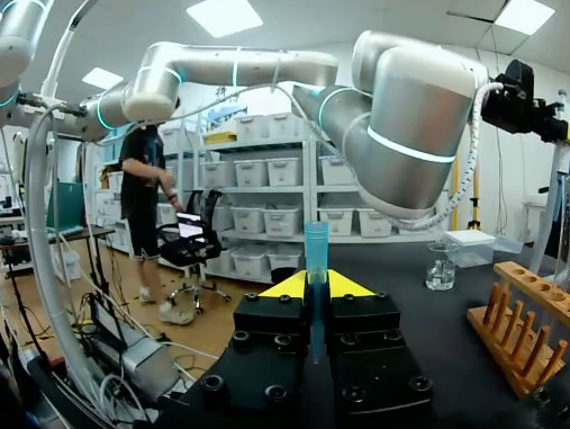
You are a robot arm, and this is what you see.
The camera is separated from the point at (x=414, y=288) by 39 centimeters.
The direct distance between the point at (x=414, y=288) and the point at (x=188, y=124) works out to 269 centimeters.
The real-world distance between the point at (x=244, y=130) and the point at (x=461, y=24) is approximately 253 centimeters.
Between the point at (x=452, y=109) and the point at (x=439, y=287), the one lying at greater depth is the point at (x=439, y=287).
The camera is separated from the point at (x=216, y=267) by 231 centimeters.
